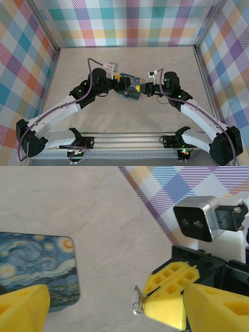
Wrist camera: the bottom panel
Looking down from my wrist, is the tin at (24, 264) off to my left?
yep
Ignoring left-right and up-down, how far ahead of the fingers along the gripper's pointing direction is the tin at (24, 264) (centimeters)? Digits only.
15.1
